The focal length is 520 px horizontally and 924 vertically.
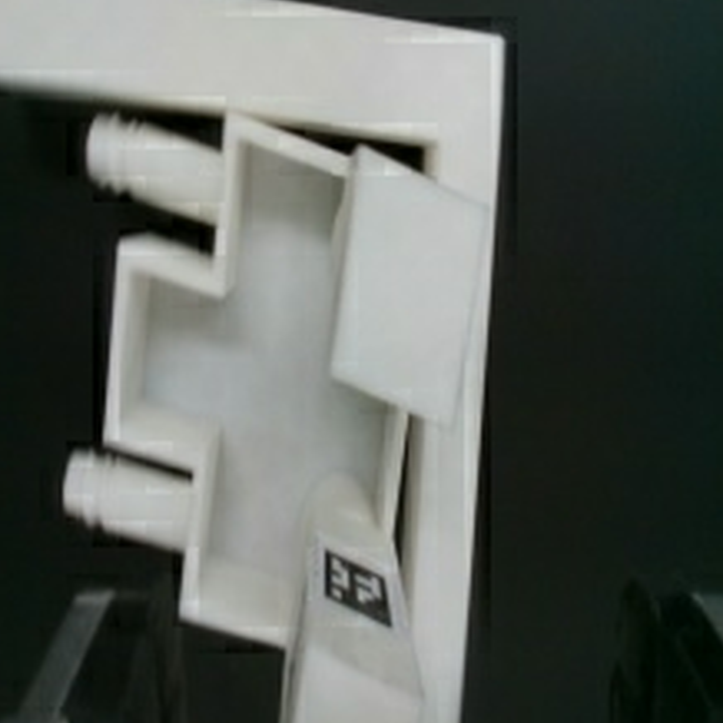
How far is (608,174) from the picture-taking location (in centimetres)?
20.8

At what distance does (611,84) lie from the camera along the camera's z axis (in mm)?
204

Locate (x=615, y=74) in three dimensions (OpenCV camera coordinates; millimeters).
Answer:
(99, -63, 204)

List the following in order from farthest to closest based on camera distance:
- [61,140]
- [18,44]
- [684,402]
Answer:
[684,402], [61,140], [18,44]

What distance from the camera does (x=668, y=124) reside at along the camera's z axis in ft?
0.680

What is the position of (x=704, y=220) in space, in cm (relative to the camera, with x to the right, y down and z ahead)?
(13.9, -3.2, 21.2)

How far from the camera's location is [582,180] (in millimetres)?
207

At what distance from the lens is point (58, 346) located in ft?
0.652

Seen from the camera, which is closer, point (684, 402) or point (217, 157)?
point (217, 157)

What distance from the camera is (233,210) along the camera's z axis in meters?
0.182

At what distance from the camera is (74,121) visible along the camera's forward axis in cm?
19.1

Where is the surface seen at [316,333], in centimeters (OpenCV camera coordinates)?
(-1.8, -0.6, 20.5)

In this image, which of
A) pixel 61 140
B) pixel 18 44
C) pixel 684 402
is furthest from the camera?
pixel 684 402

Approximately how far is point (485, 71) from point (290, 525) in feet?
0.399

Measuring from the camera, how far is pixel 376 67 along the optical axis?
0.565ft

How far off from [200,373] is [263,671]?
7.5cm

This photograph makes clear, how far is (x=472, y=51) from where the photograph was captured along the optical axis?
17.4 centimetres

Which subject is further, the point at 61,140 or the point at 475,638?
the point at 475,638

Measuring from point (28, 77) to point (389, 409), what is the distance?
0.137 m

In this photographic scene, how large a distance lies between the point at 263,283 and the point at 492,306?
9.1 cm

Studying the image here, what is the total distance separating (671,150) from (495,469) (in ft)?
0.326

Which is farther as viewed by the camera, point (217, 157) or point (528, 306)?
point (528, 306)

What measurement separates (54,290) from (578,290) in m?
0.203
